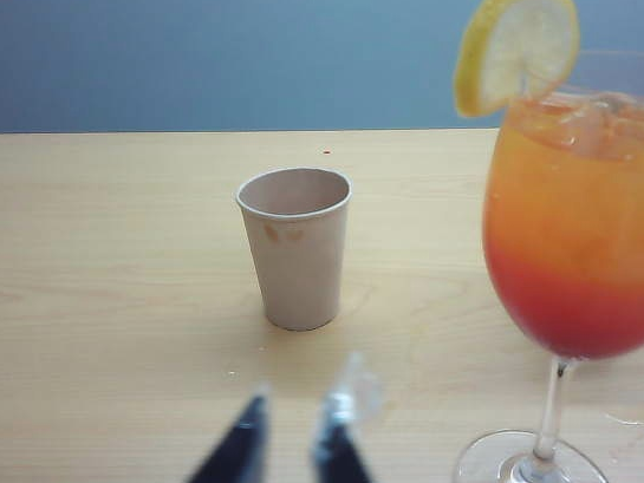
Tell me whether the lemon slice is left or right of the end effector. Right
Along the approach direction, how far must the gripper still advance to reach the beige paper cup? ~20.7 cm
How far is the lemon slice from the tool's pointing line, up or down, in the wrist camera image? Up 4.1 cm
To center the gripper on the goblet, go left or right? Right
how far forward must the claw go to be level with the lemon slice ~10.8 cm
